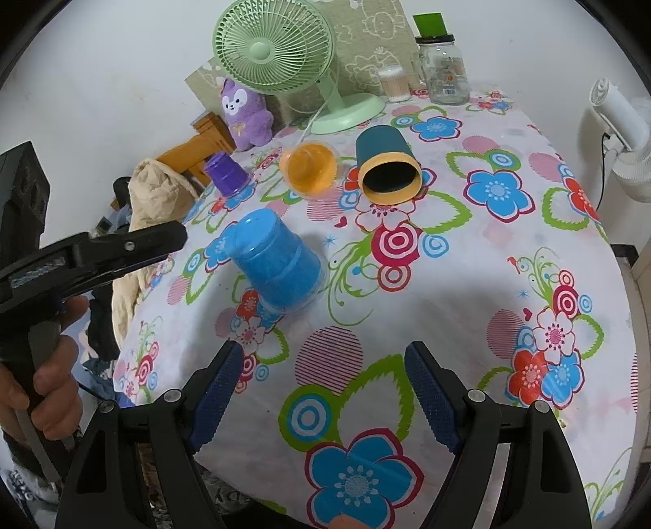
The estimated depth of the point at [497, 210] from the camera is 0.197 meters.
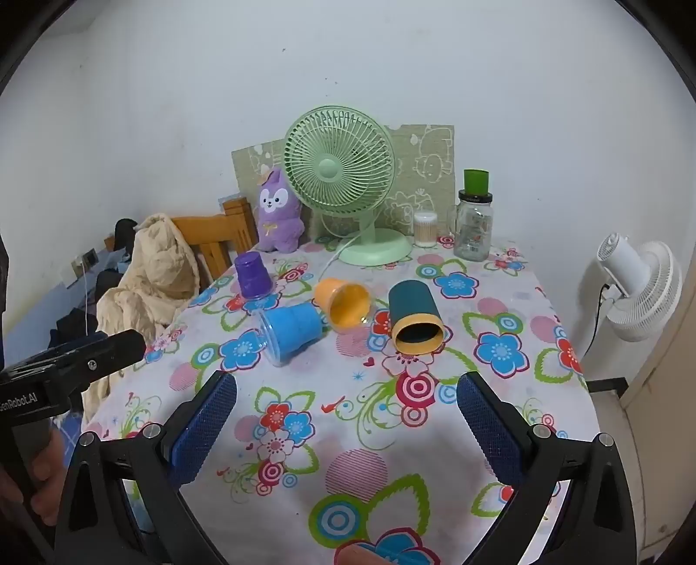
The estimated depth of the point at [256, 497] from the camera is 0.198 meters.
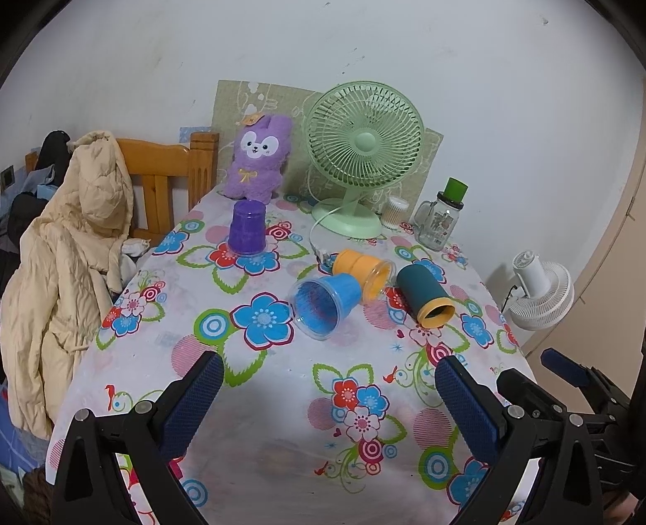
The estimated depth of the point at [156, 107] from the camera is 0.495 meters.
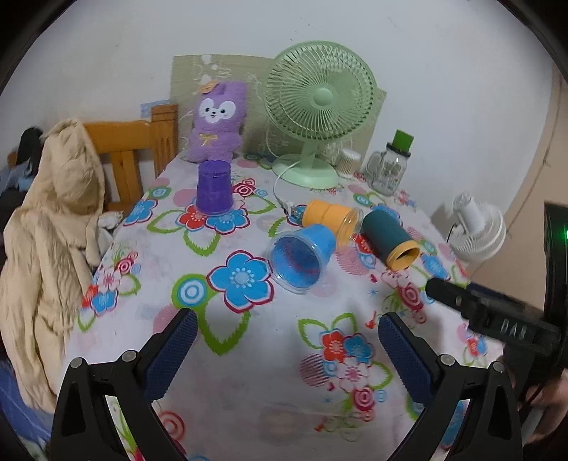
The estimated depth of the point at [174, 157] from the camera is 0.509 meters.
